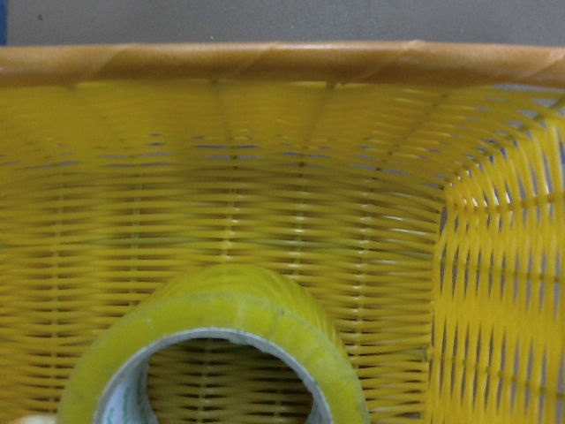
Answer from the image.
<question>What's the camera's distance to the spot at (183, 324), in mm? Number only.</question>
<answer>133</answer>
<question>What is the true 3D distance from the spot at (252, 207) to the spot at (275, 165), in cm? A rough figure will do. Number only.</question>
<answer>2</answer>
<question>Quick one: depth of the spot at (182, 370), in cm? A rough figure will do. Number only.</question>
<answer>18</answer>
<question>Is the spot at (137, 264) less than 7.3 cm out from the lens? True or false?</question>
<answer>false</answer>
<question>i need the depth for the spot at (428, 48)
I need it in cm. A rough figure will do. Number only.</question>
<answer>12</answer>
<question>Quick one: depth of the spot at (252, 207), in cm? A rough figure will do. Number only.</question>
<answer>18</answer>
